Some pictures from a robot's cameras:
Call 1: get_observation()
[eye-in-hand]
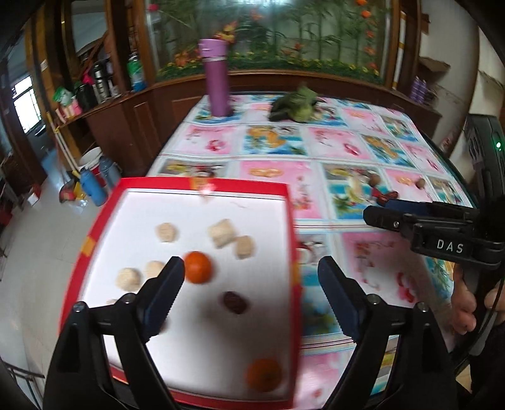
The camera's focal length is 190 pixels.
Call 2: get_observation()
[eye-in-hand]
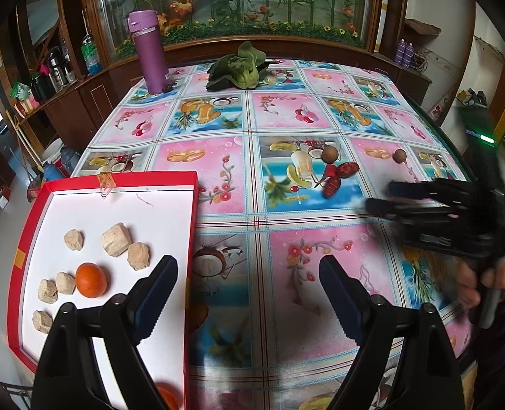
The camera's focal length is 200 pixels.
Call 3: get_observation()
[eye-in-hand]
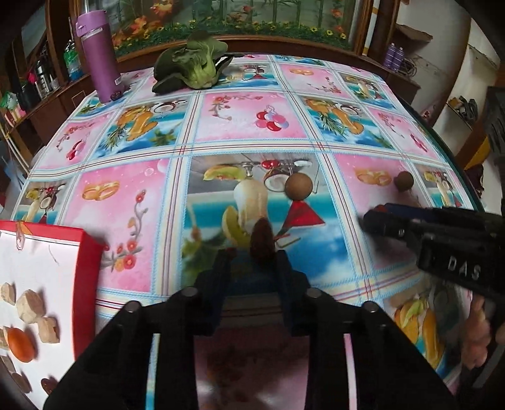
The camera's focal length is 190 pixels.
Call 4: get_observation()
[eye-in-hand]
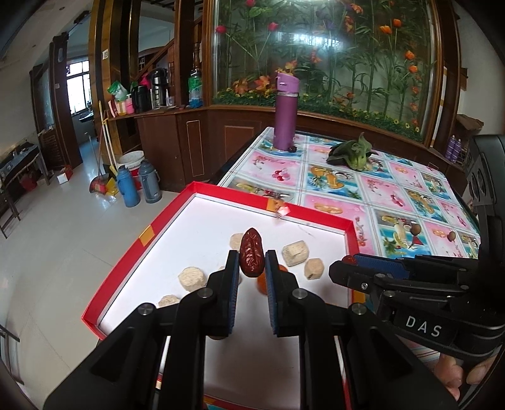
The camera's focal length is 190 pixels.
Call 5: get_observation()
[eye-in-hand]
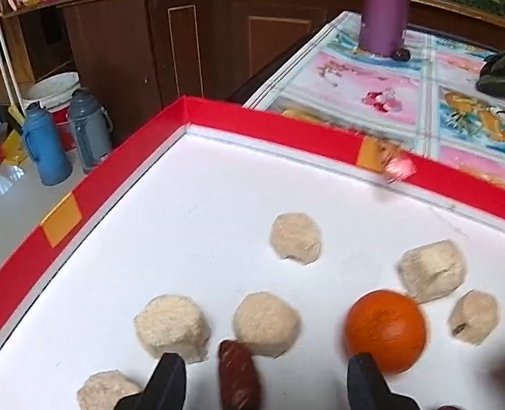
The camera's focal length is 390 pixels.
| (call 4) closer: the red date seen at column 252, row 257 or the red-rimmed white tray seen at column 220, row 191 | the red date |
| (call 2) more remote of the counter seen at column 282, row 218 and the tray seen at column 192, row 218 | the counter |
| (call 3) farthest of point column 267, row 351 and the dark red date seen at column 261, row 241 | the dark red date seen at column 261, row 241 |
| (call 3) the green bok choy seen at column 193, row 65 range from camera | 215 millimeters |
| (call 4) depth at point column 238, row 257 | 110 millimeters |
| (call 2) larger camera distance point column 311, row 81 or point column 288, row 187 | point column 311, row 81 |
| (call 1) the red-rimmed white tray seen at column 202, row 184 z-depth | 246 millimeters |
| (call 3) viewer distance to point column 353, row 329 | 63 millimeters |
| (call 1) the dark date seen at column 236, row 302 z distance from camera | 160 millimeters |
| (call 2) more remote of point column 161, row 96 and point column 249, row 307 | point column 161, row 96 |
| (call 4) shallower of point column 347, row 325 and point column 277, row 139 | point column 347, row 325 |
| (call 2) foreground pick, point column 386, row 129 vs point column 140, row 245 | point column 140, row 245 |
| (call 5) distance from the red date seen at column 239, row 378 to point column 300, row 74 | 307 millimeters |
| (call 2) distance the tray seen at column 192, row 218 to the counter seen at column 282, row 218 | 87 millimeters |
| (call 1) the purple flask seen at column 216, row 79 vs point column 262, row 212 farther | the purple flask seen at column 216, row 79 |
